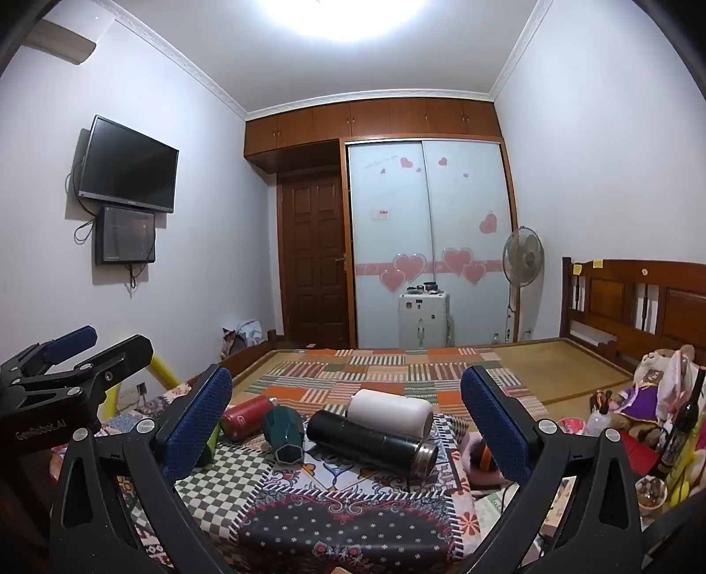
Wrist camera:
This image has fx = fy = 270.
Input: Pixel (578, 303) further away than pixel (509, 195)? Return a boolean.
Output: false
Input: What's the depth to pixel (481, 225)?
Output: 2.11 meters
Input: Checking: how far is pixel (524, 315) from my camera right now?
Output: 1.93 meters
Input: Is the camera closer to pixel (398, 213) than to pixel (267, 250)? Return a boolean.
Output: true
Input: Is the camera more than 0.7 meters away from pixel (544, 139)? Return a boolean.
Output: true
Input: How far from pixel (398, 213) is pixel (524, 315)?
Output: 1.40 meters
